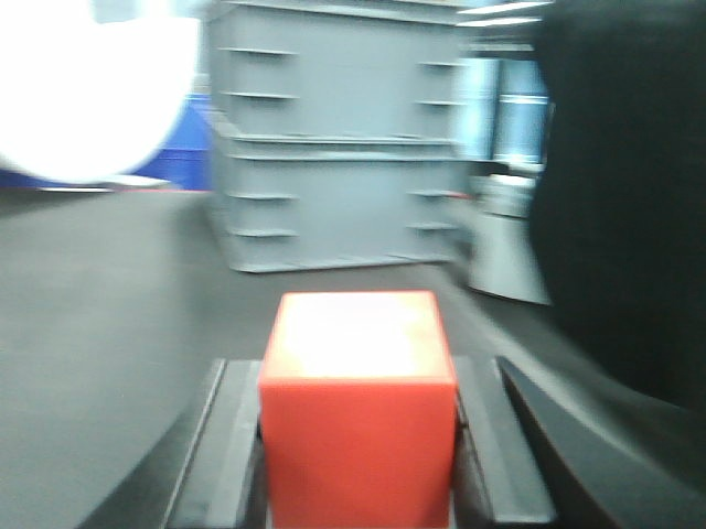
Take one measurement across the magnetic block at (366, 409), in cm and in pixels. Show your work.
True span ~ 3.2 cm
Edge pixels: (260, 412), (459, 408)
Apparent span = sqrt((459 - 260)**2 + (412 - 408)**2) = 199 px
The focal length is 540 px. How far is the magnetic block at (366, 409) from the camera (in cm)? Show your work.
Distance = focal length * true span / apparent span = 540 * 3.2 / 199 = 8.7 cm
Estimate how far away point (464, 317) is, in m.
0.803
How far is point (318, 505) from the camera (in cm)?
9.4
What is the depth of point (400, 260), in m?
0.993
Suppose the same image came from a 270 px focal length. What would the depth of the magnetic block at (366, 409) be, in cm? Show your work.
Distance = focal length * true span / apparent span = 270 * 3.2 / 199 = 4.3 cm
